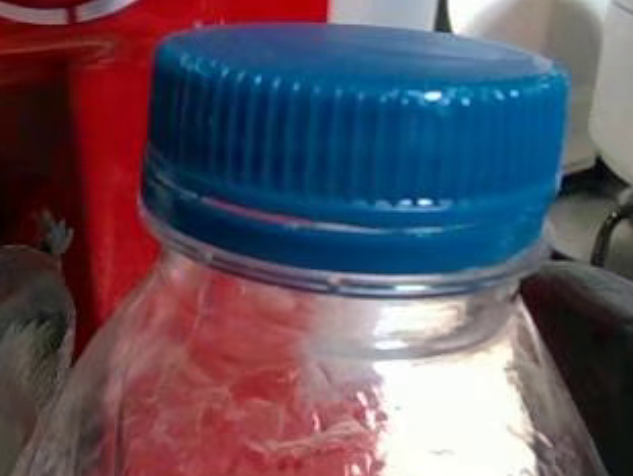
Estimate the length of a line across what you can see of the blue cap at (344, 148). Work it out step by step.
True span ≈ 3.4 cm
Opposite edges: (149, 131), (558, 168)
Span in pixels = √((558 - 149)² + (168 - 131)²) = 411 px
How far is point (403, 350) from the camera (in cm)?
6.9
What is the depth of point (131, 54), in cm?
19.3
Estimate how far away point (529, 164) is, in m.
0.06
